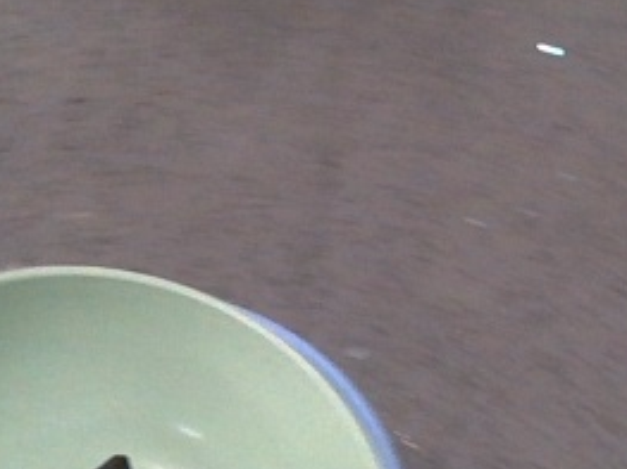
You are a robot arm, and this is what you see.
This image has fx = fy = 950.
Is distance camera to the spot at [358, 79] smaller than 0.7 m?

yes

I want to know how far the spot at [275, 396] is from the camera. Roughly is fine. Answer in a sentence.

From where the picture was taken, the spot at [275, 396] is about 26 cm away.

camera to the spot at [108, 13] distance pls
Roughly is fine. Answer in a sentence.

In camera coordinates, the spot at [108, 13] has a depth of 42 cm.

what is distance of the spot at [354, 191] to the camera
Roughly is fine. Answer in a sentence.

The estimated depth of the spot at [354, 191] from the camera is 37 cm.

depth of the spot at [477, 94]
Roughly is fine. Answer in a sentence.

The camera is separated from the spot at [477, 94] by 41 cm.

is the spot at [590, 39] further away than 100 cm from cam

no

